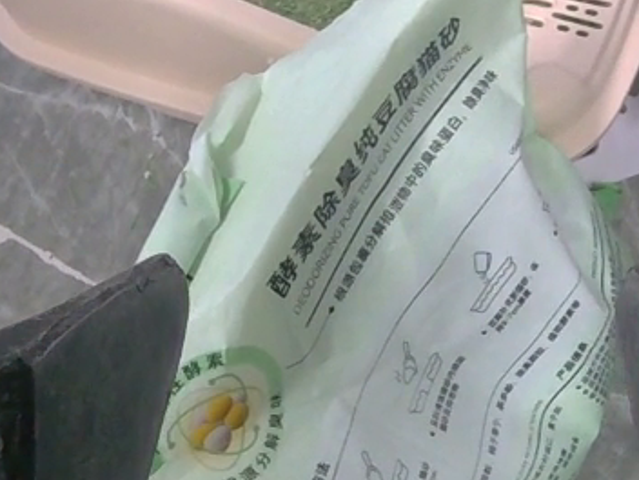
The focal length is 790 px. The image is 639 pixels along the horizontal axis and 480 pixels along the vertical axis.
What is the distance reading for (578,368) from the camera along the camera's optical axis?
1.003 ft

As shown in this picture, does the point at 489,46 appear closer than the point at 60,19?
Yes

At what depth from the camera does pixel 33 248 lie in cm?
48.5

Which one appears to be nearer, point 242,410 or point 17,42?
point 242,410

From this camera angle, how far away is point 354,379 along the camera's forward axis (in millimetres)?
276

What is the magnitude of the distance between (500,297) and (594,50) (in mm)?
142

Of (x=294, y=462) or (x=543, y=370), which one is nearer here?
(x=294, y=462)

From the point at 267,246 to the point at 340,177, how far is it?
35 mm

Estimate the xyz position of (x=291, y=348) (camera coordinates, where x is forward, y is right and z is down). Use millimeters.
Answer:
(261, -8, 35)

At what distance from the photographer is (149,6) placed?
0.354m

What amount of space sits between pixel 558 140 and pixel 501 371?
4.72 inches

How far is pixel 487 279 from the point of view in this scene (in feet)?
0.961

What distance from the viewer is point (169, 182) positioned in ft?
1.583

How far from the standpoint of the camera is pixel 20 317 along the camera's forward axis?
1.553 ft

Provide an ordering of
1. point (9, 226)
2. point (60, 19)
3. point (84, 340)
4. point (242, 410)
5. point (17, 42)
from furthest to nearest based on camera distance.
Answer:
point (9, 226)
point (17, 42)
point (60, 19)
point (242, 410)
point (84, 340)

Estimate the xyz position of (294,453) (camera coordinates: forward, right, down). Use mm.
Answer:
(262, -7, 68)

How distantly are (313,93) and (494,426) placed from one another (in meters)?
0.144

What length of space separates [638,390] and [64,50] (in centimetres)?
36.9

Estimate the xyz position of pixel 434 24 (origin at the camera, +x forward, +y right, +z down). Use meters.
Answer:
(0.270, 0.041, -0.076)

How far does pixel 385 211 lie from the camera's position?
0.919ft

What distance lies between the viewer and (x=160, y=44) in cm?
37.9

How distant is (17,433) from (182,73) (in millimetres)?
316

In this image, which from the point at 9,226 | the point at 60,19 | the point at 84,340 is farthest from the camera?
the point at 9,226
